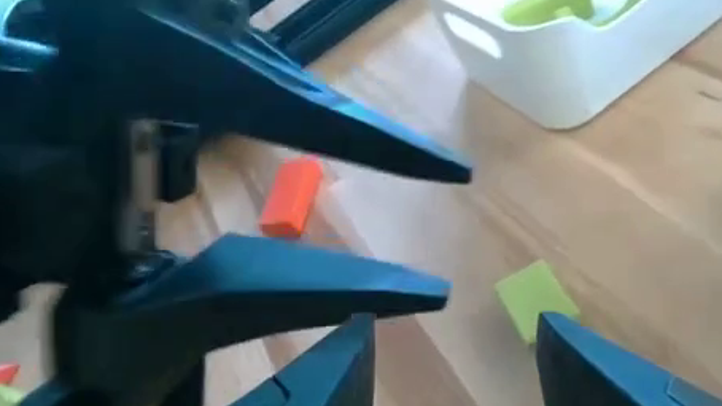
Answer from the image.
The depth of the light green block @ (531, 295) is 0.268 meters.
Relative to my fingers, the light green block @ (531, 295) is on my right.
